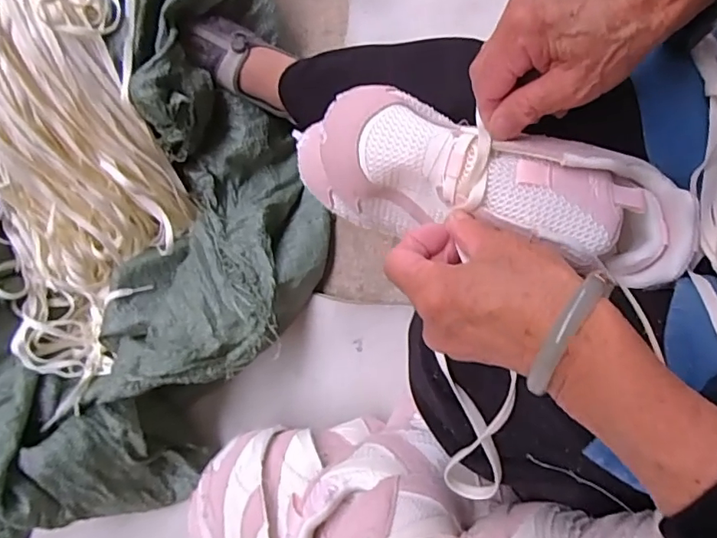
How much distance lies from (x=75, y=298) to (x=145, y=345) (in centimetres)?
17.5

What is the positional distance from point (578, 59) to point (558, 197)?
8.1cm

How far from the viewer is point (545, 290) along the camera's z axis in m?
0.231

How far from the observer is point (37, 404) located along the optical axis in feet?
2.095

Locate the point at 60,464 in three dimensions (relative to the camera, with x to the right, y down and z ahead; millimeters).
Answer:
(-298, 194, 606)

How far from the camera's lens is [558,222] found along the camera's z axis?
30.3 cm

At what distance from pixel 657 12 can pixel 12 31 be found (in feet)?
1.889

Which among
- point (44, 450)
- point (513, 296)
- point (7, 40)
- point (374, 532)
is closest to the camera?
point (513, 296)

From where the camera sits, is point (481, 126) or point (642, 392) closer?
point (642, 392)

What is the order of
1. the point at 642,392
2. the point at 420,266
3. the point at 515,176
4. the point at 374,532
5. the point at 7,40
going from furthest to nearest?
the point at 7,40 → the point at 374,532 → the point at 515,176 → the point at 420,266 → the point at 642,392

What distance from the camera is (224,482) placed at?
56.6 centimetres

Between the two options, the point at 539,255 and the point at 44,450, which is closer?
the point at 539,255

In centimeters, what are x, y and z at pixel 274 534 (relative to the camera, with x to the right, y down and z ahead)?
(-6.9, 23.1, 50.5)

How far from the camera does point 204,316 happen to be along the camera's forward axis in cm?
60.7

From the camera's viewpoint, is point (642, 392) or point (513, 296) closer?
point (642, 392)

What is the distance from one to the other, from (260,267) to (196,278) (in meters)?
0.071

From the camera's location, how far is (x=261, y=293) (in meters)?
0.618

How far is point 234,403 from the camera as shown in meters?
0.692

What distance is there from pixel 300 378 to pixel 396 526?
328 millimetres

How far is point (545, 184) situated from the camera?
301mm

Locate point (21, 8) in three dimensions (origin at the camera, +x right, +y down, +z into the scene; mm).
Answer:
(-319, -253, 533)

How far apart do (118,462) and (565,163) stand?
58.3 centimetres

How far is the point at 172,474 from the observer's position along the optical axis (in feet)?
2.222
